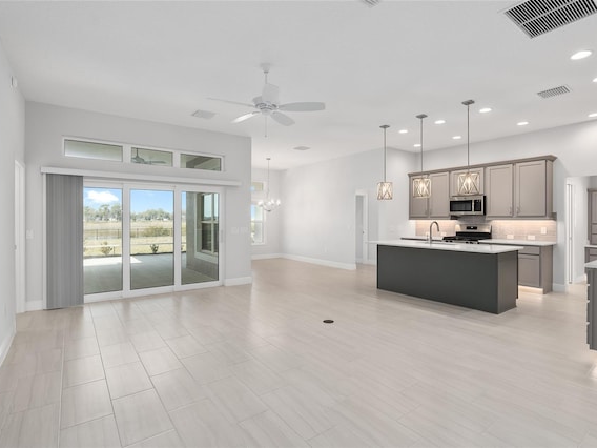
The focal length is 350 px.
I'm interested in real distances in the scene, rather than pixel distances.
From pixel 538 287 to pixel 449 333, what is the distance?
11.0ft

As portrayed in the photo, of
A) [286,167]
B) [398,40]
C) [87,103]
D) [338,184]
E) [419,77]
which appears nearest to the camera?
[398,40]

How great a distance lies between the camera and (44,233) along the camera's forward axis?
5203mm

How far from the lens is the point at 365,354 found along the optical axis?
11.2ft

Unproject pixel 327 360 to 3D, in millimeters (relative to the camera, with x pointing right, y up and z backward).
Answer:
(276, -1295, -3301)

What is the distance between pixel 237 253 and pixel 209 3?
481 centimetres

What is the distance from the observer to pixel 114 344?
378 centimetres

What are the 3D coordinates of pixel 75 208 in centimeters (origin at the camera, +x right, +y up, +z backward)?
(-345, 24, -543)

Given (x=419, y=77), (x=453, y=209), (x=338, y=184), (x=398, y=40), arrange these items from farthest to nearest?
(x=338, y=184) > (x=453, y=209) > (x=419, y=77) > (x=398, y=40)

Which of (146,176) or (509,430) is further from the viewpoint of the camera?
(146,176)

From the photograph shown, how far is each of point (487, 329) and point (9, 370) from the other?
16.3ft

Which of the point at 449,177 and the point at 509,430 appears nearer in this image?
the point at 509,430

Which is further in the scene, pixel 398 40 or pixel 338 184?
pixel 338 184

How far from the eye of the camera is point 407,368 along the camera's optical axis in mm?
3097

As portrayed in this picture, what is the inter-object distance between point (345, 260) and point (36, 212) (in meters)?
6.69

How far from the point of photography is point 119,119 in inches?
229

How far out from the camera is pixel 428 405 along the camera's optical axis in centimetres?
249

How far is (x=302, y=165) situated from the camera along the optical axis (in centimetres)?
1100

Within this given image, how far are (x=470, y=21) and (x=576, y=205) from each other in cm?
566

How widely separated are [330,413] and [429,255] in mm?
3883

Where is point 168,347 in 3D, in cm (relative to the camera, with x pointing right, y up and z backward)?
(-136, -129, -365)

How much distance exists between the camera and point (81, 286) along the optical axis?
5432mm

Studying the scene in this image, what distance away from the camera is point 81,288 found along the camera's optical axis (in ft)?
17.8
